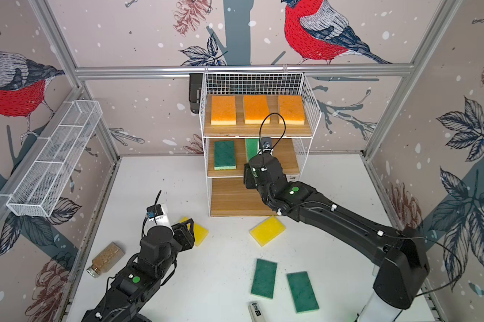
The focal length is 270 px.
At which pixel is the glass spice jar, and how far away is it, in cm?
(110, 255), 87.8 cm
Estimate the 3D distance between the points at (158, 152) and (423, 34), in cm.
111.0
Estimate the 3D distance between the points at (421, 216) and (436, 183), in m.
0.156
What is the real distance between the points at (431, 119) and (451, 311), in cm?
60.5
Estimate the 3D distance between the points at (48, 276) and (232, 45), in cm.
96.4
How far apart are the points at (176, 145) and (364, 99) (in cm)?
82.2
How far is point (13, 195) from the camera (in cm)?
64.8
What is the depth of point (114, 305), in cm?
51.9
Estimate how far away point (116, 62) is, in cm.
93.0
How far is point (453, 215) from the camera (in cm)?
78.8
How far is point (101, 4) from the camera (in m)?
0.800
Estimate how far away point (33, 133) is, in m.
0.785
